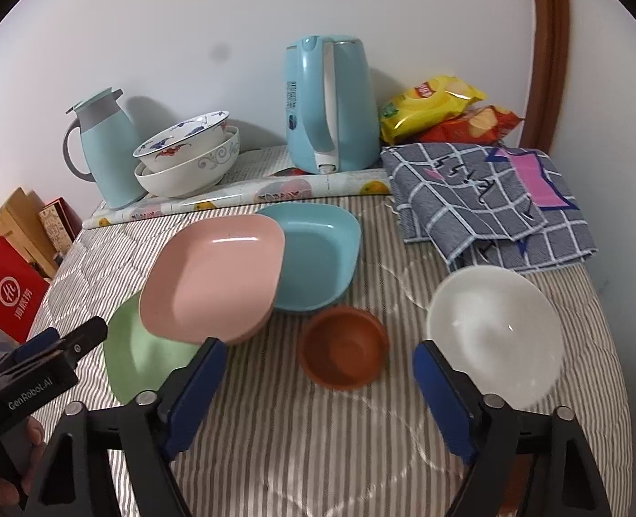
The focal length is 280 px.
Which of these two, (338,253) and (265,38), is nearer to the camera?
(338,253)

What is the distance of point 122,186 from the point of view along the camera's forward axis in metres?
0.43

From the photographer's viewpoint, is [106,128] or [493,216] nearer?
[493,216]

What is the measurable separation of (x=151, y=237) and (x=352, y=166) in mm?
326

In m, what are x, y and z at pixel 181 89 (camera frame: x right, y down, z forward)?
(-0.265, -0.331, 0.424)

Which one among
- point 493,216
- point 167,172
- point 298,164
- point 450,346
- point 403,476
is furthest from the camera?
point 298,164

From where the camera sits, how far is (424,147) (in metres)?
0.32

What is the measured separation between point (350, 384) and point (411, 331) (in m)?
0.08

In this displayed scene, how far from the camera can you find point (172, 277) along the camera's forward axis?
0.876 ft

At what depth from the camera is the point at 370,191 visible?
1.171 feet

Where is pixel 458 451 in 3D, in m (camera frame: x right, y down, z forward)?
(0.042, 0.057, 0.060)

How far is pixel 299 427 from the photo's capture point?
19.6 centimetres

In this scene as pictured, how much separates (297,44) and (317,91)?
3.08 inches

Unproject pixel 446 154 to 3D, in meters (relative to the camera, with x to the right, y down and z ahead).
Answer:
(0.159, -0.131, 0.305)

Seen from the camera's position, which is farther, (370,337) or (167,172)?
(167,172)

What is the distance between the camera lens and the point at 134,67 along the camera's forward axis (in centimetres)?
36.8

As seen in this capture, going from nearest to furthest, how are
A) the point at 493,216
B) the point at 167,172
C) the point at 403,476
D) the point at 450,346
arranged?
the point at 403,476 < the point at 450,346 < the point at 493,216 < the point at 167,172

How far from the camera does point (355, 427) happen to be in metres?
0.19

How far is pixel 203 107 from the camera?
1.497 ft

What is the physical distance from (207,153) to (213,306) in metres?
0.23

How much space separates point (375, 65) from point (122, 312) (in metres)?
0.54

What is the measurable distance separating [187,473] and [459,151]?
455mm

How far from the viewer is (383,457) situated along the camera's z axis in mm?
170
